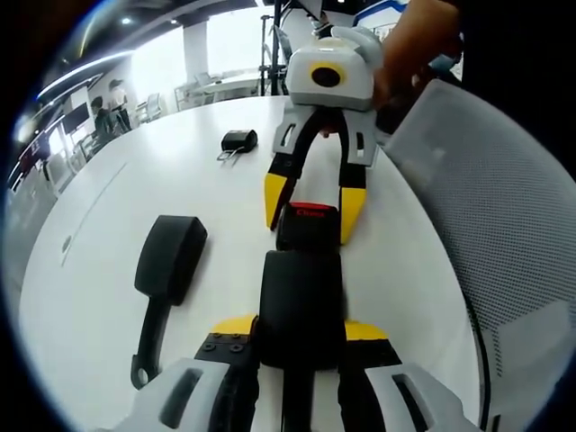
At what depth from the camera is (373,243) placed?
0.549ft

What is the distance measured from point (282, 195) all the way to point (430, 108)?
0.291 meters

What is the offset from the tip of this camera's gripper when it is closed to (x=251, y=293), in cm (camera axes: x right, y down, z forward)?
(-3.7, -1.0, 1.9)

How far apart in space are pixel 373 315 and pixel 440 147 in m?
0.252

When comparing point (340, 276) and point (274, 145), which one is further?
point (274, 145)

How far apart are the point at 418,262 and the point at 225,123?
1.432ft

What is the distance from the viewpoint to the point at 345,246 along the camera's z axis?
0.165m

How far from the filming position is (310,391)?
81 millimetres

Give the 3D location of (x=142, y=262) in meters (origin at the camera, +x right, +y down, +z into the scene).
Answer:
(-0.122, 0.027, 0.114)

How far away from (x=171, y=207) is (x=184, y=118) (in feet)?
1.457

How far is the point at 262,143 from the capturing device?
0.931 feet

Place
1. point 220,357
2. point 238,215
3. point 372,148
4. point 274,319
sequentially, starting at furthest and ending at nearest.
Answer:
point 238,215
point 372,148
point 274,319
point 220,357

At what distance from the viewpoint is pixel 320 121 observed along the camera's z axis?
0.176 meters

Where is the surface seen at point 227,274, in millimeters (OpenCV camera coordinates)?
(-55, 37, 144)

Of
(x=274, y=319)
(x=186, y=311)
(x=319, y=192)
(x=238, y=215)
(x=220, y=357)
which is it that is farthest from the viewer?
(x=319, y=192)

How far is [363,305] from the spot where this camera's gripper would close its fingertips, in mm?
50

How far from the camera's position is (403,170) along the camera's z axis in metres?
0.267

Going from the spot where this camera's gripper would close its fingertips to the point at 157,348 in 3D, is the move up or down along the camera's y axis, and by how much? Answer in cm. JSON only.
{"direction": "down", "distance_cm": 3.5}

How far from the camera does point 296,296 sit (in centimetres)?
10.3

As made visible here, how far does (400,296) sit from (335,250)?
0.226 feet

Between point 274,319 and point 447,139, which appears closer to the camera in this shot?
point 274,319

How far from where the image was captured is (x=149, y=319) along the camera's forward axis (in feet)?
0.344

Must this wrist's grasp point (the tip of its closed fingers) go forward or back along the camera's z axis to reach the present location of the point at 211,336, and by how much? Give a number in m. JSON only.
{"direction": "back", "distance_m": 0.039}

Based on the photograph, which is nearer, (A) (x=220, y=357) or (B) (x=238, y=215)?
(A) (x=220, y=357)

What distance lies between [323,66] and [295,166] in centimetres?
9.6

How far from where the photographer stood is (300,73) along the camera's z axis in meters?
0.121

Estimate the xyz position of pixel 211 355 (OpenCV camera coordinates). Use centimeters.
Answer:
(-3.5, 5.3, 6.1)
